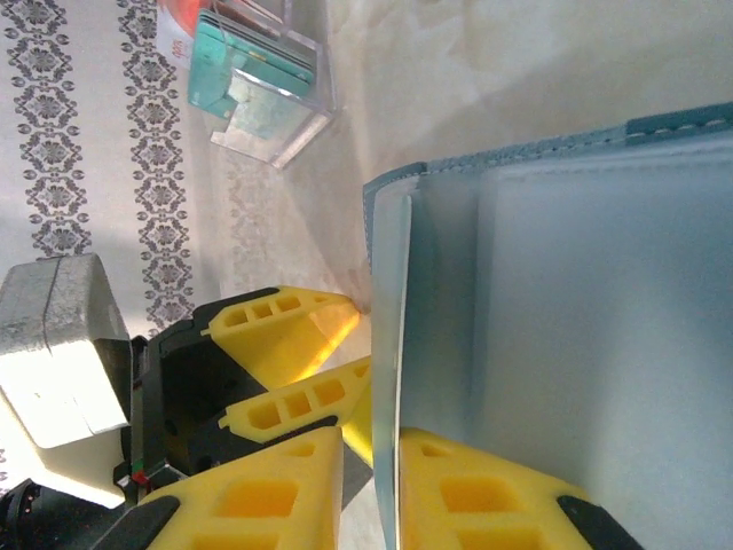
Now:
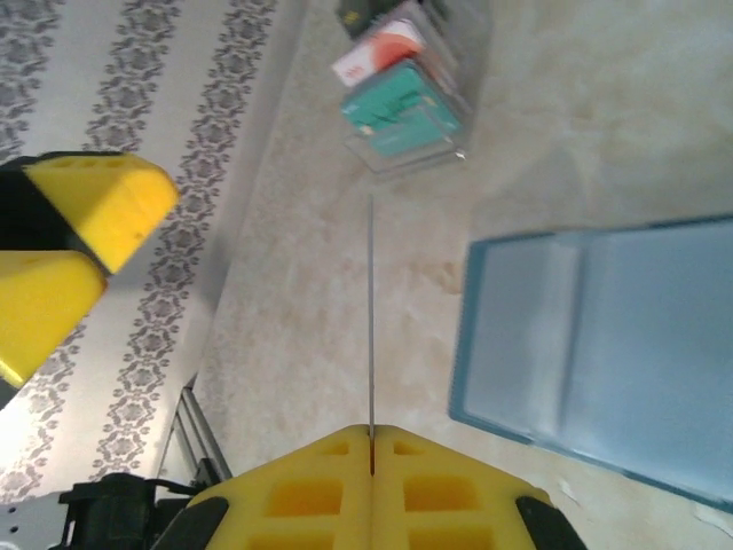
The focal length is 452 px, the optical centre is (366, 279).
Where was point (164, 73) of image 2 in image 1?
[80, 111]
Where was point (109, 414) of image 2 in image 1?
hidden
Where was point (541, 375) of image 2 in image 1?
hidden
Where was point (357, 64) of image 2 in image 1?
[175, 38]
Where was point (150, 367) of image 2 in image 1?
hidden
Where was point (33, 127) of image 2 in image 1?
out of view
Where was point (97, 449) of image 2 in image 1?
hidden
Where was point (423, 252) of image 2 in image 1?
[329, 257]
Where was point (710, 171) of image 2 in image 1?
[632, 30]
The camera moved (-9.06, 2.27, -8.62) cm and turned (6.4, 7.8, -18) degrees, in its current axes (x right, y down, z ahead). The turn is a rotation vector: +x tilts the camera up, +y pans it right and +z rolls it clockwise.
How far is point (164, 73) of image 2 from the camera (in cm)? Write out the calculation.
Same point in image 1: (80, 111)
Lens distortion: small
Corrected for the turn = (80, 111) rotated by (-6.4, -7.8, 18) degrees = (67, 61)
Shift in x = 67 - 164 = -97 px
Pixels from centre = 67 - 366 = -299 px
Depth = (focal length * move right - pixels from centre * move ahead) / shift = (452 * (-9.06) - (-299) * (-8.62)) / (-97) = (-4095.12 - 2577.38) / (-97) = -6672.5 / (-97) = 68.8 cm
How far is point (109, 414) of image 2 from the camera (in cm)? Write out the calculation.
Same point in image 1: hidden, so can't triangulate
Estimated depth: about 71.6 cm
